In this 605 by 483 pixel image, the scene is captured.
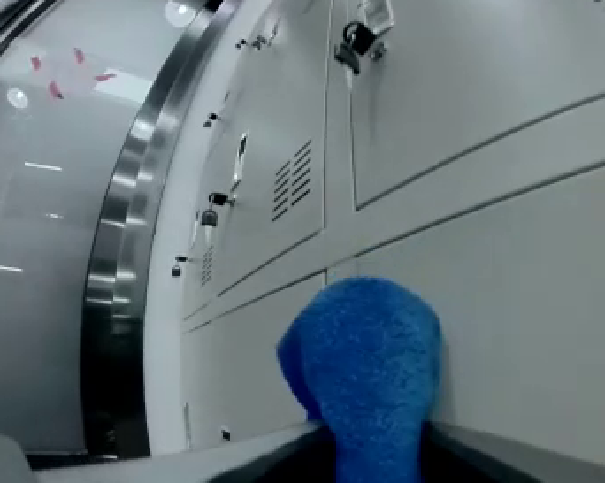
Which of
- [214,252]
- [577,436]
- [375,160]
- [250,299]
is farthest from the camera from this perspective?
[214,252]

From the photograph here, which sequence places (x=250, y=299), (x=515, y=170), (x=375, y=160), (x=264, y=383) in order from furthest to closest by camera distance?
(x=250, y=299)
(x=264, y=383)
(x=375, y=160)
(x=515, y=170)

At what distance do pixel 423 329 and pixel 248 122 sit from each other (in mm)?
485

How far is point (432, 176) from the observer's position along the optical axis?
12.4 cm

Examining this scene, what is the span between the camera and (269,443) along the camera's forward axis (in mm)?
71

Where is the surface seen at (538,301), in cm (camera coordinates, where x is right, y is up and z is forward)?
(8.2, -1.9, 6.8)

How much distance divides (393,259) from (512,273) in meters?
0.061

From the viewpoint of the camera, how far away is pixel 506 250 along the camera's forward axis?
0.083 metres

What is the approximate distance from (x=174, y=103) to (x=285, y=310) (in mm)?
930

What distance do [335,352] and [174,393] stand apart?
2.141 ft

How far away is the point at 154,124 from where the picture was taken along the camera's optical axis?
0.814 m

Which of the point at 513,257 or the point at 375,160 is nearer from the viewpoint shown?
the point at 513,257

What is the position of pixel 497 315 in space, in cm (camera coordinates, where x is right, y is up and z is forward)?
(7.3, -2.7, 7.9)

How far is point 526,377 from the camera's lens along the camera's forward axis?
63 mm

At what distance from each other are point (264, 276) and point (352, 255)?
12.4cm

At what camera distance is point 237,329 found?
0.298 meters

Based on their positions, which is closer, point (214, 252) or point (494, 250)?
point (494, 250)

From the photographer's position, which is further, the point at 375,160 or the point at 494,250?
the point at 375,160

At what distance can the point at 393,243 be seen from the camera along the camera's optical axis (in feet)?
0.443

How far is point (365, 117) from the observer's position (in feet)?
0.617

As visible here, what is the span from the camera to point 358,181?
0.174 metres

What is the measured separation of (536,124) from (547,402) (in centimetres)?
11.3

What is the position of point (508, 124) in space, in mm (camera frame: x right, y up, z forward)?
(87, 58, 94)
